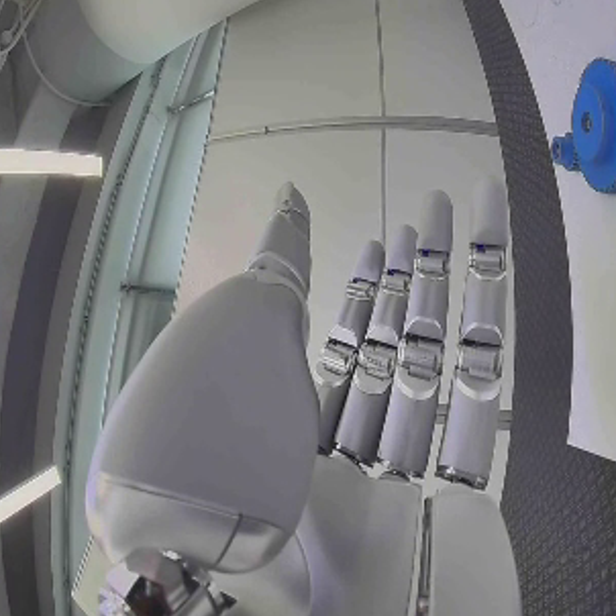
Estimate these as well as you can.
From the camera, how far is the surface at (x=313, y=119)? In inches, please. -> around 40.1 in
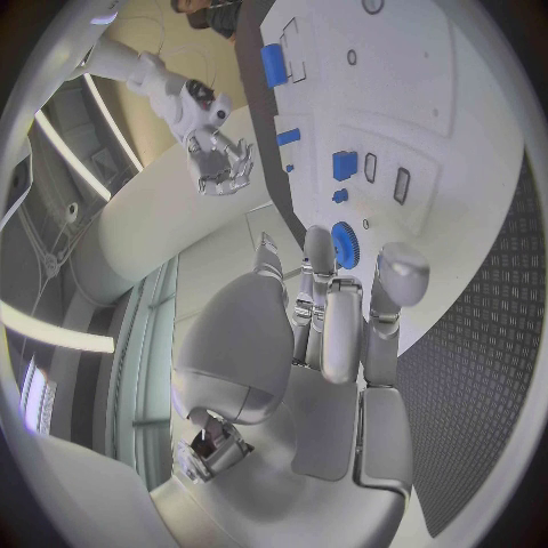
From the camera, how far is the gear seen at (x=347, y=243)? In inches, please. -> around 7.4 in
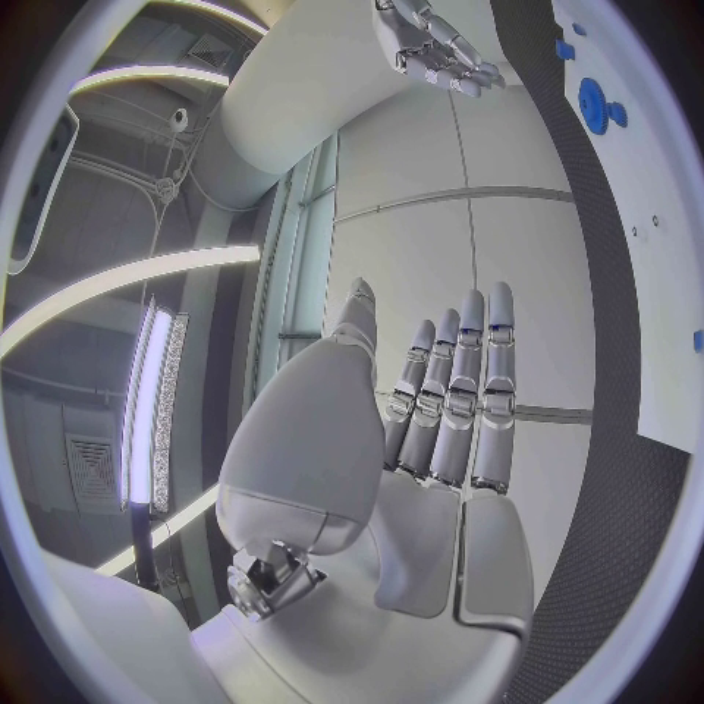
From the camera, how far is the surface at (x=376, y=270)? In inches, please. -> around 41.2 in
